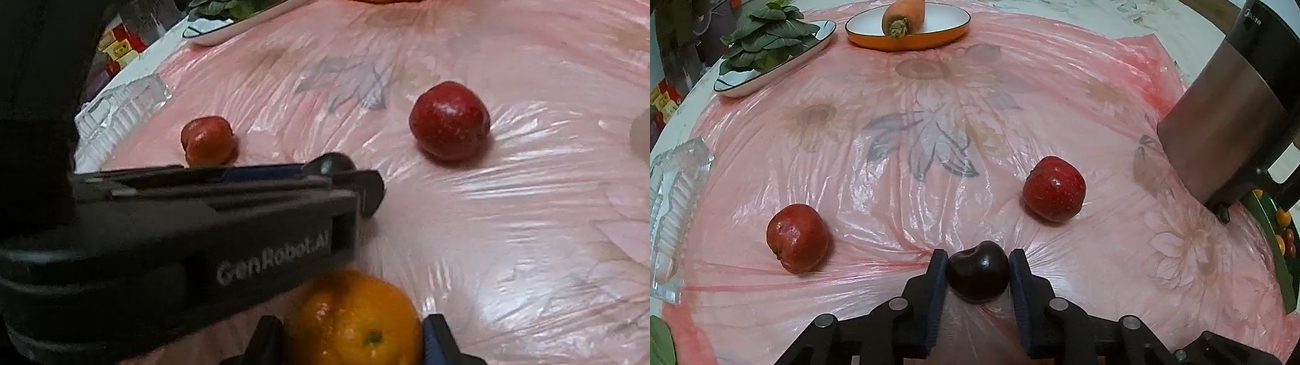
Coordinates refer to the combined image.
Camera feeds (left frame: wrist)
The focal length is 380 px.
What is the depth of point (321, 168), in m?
0.15
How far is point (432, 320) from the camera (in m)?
0.11
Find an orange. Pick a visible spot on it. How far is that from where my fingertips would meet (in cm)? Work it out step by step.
Where the fingertips would meet: at (355, 330), depth ≈ 12.9 cm
Orange: at (353, 352), depth ≈ 9.6 cm
Ahead = object depth - fingertip depth = 9.6 - 12.9 = -3.3 cm
Right of the fingertips ≈ -0.1 cm
Down from the fingertips ≈ -0.3 cm
Distance = sqrt(ahead^2 + right^2 + down^2) = sqrt((-3.3)^2 + (-0.1)^2 + (-0.3)^2) = 3.3 cm
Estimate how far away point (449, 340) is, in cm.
9.8
